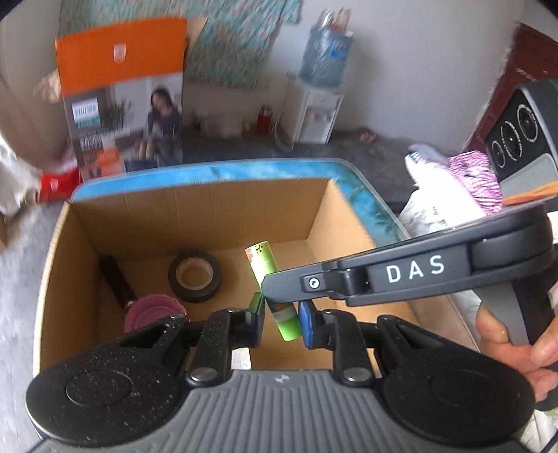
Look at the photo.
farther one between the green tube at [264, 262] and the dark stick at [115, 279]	the dark stick
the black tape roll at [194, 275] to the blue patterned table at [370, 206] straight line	35.7 centimeters
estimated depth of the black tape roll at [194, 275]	31.3 centimeters
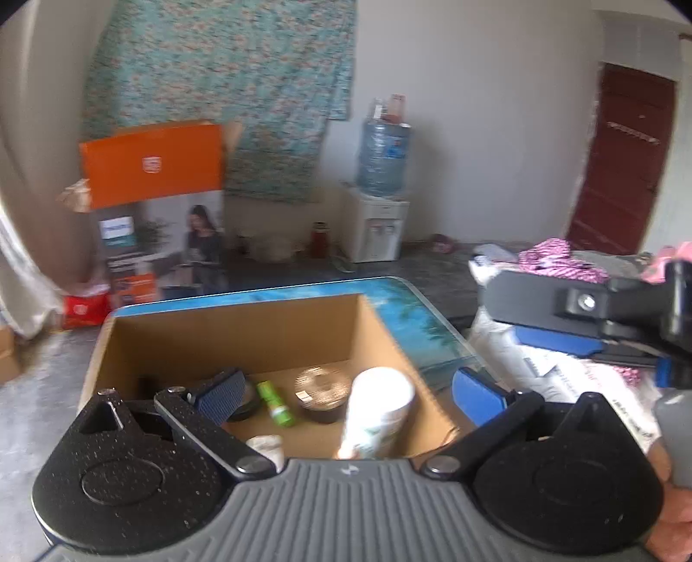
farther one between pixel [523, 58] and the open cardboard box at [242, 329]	pixel [523, 58]
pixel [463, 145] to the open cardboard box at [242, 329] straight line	200.6 centimeters
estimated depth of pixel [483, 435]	7.1 centimeters
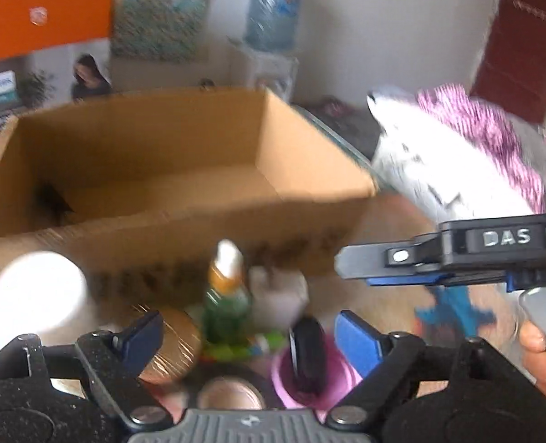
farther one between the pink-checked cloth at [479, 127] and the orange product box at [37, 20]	the orange product box
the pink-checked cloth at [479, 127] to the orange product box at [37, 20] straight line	111.3 centimeters
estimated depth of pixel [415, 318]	32.0 centimeters
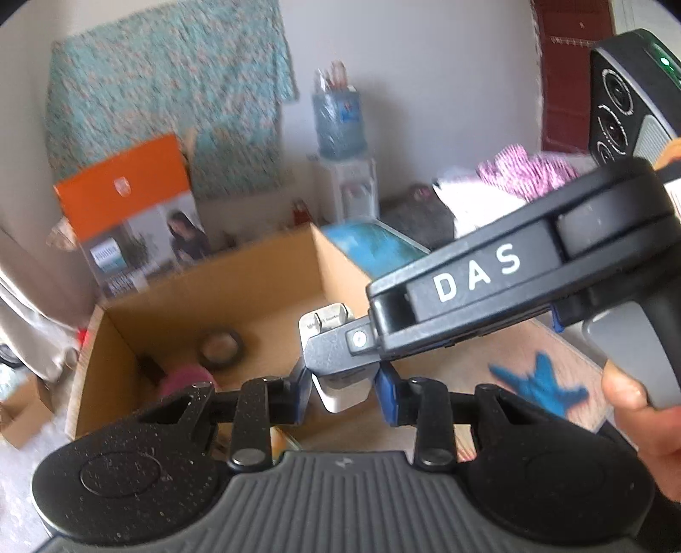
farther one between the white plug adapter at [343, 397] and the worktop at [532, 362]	the worktop
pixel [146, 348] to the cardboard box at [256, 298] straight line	18.4 centimeters
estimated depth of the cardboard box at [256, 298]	44.0 centimeters
